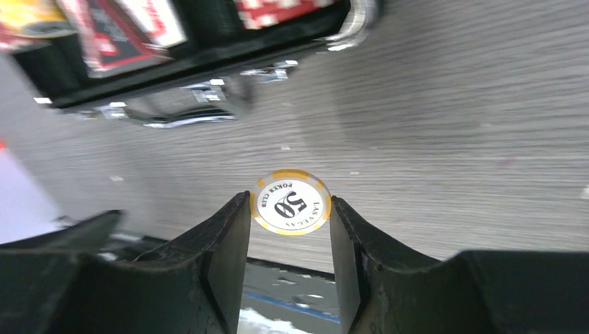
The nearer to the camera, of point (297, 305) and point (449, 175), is point (449, 175).
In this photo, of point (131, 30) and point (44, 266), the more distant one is point (131, 30).
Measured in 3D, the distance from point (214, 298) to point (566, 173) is 15.7 cm.
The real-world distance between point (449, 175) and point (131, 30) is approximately 19.3 cm.
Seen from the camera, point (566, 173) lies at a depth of 13.4 cm.
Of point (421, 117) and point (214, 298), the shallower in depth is point (214, 298).
